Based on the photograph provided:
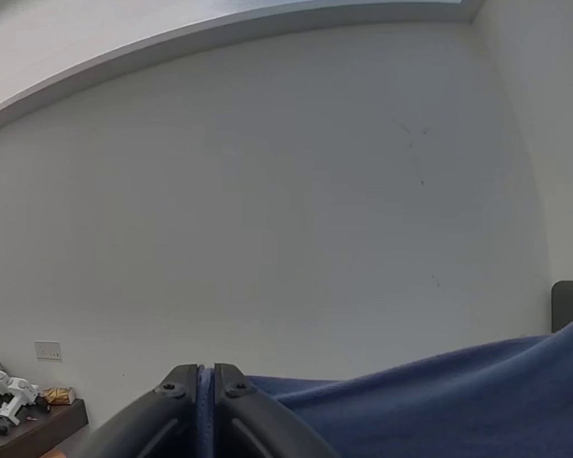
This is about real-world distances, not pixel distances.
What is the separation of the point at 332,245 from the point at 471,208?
0.65 meters

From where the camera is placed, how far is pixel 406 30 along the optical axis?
1363 millimetres

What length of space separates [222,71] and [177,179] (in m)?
0.56

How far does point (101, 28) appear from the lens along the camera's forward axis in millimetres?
1273

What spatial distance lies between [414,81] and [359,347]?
1.18m

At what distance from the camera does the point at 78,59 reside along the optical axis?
1.28m

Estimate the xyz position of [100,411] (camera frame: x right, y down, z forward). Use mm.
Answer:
(-832, 891, 1166)

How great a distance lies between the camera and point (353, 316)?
1222 mm

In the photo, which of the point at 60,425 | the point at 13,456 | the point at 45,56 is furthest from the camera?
the point at 45,56

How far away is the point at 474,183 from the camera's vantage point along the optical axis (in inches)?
50.32

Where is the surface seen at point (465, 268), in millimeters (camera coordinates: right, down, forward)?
(767, 158, 1240)

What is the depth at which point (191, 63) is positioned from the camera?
1.35 metres

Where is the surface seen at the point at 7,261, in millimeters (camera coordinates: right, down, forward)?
(-1479, 181, 1243)

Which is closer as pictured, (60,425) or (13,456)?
(13,456)

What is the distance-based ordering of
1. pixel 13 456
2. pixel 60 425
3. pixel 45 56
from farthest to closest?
1. pixel 45 56
2. pixel 60 425
3. pixel 13 456

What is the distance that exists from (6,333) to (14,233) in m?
0.58

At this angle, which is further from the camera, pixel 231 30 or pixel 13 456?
pixel 231 30

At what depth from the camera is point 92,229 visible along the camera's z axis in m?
1.26

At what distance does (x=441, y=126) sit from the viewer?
1307 mm

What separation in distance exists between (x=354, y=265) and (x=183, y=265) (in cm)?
68.4

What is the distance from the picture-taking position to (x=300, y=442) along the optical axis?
6.7 centimetres

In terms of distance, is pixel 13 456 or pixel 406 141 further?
pixel 406 141

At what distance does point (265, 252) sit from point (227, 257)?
0.511 feet
